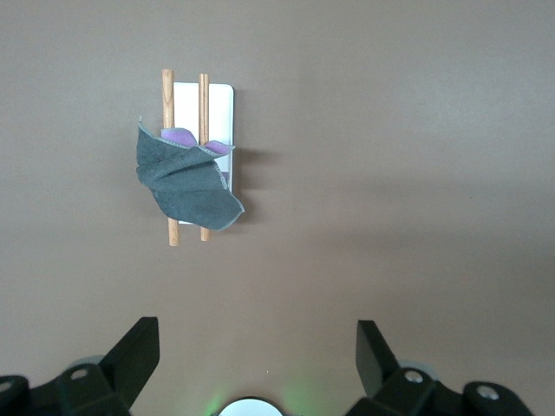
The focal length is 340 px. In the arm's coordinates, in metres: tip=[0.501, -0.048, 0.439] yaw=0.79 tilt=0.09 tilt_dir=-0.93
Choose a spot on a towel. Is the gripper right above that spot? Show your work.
Towel: pixel (182, 175)
Spot straight below the gripper: (277, 202)
Offset right in the picture: about -0.123 m
Offset up in the picture: about 0.059 m
Picture right, in the arm's axes = (cos(yaw), sin(yaw)) = (cos(0.79), sin(0.79)) = (0.704, 0.710)
Picture up, in the arm's axes = (-sin(yaw), cos(yaw)) = (-0.710, 0.704)
Move = offset right * picture right + offset up * picture up = -0.123 * (0.704, 0.710) + 0.059 * (-0.710, 0.704) = (-0.128, -0.046) m
New position = tip + move = (0.501, -0.048) + (-0.128, -0.046) = (0.373, -0.094) m
Distance to move = sqrt((-0.128)^2 + (-0.046)^2) = 0.136 m
Lined up (within 0.02 m)? 0.136 >= 0.02, so no
